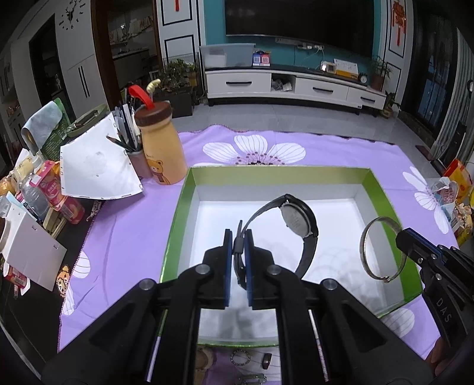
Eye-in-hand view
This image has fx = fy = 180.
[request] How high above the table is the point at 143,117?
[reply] 132mm.
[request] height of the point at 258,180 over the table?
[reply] 49mm.
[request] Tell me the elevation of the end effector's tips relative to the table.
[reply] 107mm.
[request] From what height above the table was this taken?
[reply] 226mm.
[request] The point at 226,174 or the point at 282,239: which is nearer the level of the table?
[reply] The point at 282,239.
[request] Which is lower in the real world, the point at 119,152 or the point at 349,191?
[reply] The point at 349,191.
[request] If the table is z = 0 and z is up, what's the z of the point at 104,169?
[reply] 56mm.
